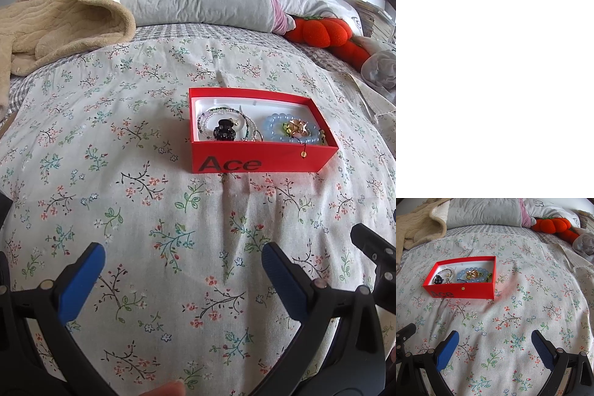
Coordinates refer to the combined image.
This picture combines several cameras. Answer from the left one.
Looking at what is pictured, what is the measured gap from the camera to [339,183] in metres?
0.211

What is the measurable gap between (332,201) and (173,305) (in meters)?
0.226

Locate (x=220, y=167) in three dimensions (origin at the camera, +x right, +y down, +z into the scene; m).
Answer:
(0.025, -0.034, 0.207)

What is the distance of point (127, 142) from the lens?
9.08 inches

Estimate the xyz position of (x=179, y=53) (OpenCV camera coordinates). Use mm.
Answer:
(-33, -312, 316)

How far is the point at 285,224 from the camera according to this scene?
0.613ft

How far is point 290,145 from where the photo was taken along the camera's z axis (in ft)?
0.556

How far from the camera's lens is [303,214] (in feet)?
0.632

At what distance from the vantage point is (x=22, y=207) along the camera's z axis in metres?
0.178

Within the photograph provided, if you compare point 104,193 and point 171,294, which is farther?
point 104,193

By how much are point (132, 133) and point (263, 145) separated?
17.5 cm

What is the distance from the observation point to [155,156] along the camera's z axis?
21.9cm

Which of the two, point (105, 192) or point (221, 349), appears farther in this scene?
point (105, 192)

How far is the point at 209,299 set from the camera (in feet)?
0.515

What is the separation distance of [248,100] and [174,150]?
11.7cm

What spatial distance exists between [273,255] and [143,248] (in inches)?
5.05

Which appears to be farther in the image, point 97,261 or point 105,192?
point 105,192
